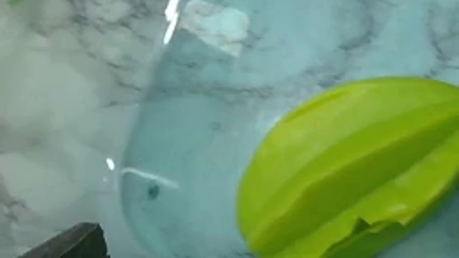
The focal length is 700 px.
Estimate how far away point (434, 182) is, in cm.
23.4
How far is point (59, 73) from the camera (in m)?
0.38
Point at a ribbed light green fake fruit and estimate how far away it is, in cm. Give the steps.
Pixel: (362, 171)
Edges: (313, 98), (404, 234)
Span in pixels = √((404 − 313)² + (234 − 98)²) = 164 px
Real span ≈ 5.8 cm
Distance from the camera = focal length × real span / span in pixels = 700 × 5.8 / 164 = 24.8 cm
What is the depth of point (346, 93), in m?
0.25
